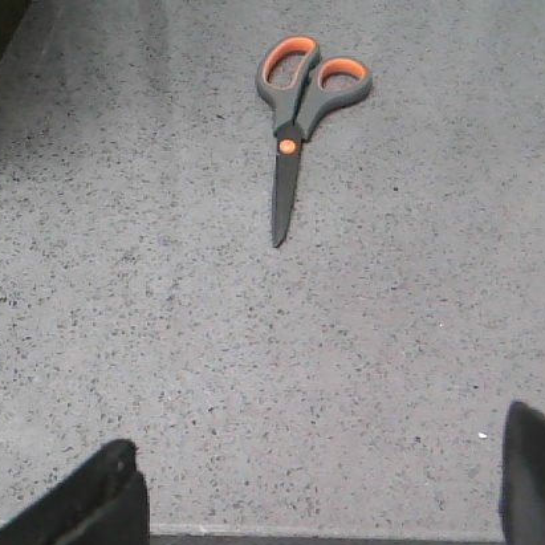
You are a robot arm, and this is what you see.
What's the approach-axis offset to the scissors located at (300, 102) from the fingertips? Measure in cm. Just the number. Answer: 36.6
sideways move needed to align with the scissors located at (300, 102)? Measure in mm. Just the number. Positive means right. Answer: -16
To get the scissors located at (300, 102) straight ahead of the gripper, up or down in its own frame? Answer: up
